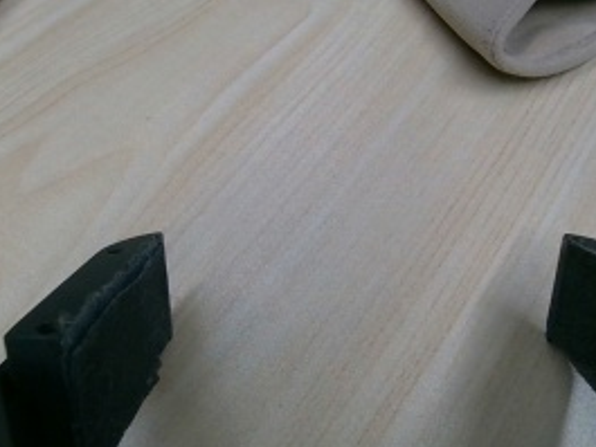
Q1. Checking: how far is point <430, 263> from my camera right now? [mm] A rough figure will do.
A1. 112

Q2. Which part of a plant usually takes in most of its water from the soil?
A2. The roots usually take in most of a plant's water.

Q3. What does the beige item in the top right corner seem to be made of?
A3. Soft fabric or similar material

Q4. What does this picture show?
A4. Two black gripper fingers are held over a pale wood-grain surface, with part of a folded beige item in the top right corner.

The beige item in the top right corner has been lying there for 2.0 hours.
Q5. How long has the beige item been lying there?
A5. 2.0 hours

